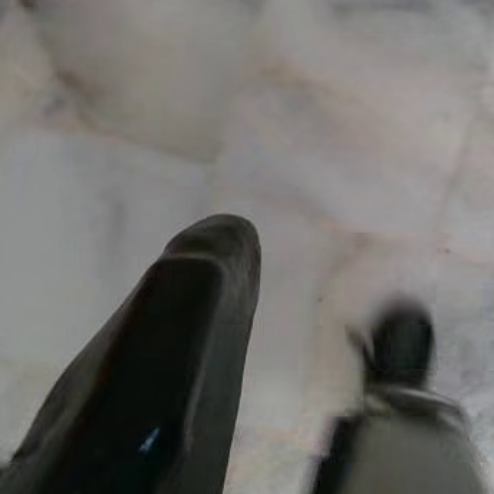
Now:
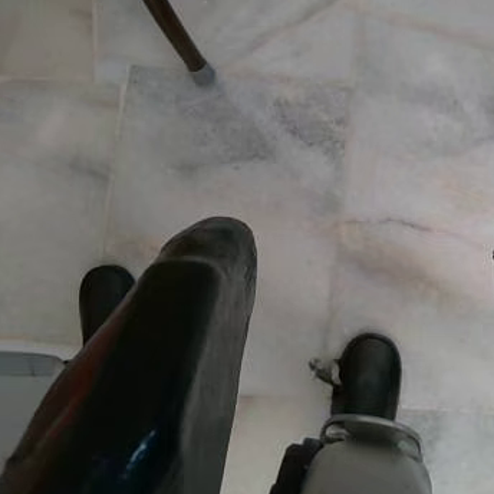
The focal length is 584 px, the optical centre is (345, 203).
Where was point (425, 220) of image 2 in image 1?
out of view
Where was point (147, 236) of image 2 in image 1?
[290, 66]
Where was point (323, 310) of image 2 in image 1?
[454, 166]
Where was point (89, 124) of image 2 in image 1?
out of view
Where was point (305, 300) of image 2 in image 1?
[436, 153]
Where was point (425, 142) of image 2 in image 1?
out of view
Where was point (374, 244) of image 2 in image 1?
out of view
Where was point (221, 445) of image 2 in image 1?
on the gripper
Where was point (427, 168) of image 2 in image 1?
out of view
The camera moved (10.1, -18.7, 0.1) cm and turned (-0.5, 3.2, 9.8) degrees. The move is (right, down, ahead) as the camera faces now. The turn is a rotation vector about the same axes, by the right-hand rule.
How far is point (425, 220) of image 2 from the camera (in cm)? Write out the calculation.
In image 1: out of view, so can't triangulate
Estimated depth ≈ 66.2 cm
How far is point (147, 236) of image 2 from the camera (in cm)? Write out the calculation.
In image 1: (290, 66)
Lens distortion: small
Without the rotation = (290, 66) rotated by (0.5, -3.2, -9.8) degrees = (234, 74)
Disparity in y = 74 − 236 = -162 px
Pixels from centre = 74 − 203 = -129 px
Depth = (focal length × move down − pixels from centre × move ahead) ÷ disparity = (584 × (-18.7) − (-129) × 0.1) ÷ (-162) = (-10920.8 − (-12.9)) ÷ (-162) = -10907.9 ÷ (-162) = 67.3 cm
